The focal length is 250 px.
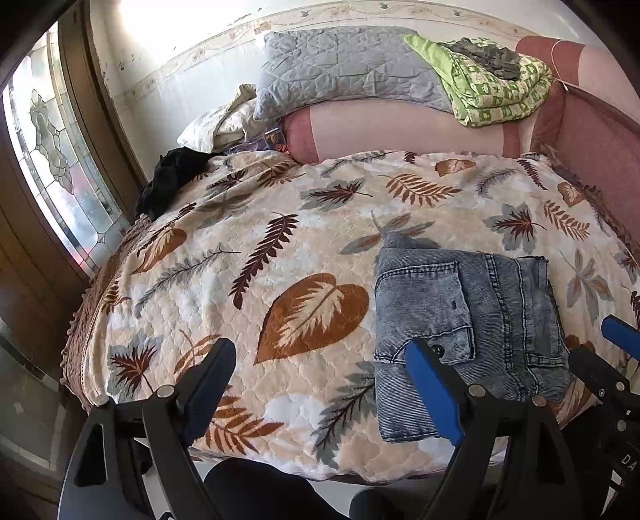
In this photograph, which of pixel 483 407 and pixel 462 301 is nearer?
pixel 483 407

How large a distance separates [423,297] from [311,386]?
152 mm

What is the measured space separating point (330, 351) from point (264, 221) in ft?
1.02

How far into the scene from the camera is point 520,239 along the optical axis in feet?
1.07

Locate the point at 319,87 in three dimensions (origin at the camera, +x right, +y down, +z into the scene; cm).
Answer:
(0.1, -54.0, 55.8)

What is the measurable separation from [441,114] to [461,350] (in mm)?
697

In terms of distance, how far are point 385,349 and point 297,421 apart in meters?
0.12

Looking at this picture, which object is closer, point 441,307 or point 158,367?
point 441,307

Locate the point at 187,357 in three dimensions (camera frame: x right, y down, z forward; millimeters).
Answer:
(-177, 112, 284)

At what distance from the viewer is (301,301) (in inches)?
12.70

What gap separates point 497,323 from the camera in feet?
0.62

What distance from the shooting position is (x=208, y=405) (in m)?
0.08

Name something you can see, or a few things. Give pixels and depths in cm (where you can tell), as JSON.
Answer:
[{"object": "grey-blue denim pants", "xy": [468, 320], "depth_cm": 19.8}, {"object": "leaf-patterned bedspread", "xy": [280, 248], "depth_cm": 41.1}, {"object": "green folded blanket", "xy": [492, 88]}, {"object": "pink bolster", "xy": [400, 128], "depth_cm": 60.8}, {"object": "grey quilted pillow", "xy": [344, 68], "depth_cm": 51.5}, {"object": "stained-glass window", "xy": [52, 160]}]

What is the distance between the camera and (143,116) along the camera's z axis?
82.3 cm

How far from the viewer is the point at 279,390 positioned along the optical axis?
0.799 feet

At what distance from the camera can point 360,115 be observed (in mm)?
611

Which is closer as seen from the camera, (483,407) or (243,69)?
(483,407)

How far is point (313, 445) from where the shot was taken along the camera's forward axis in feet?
0.69
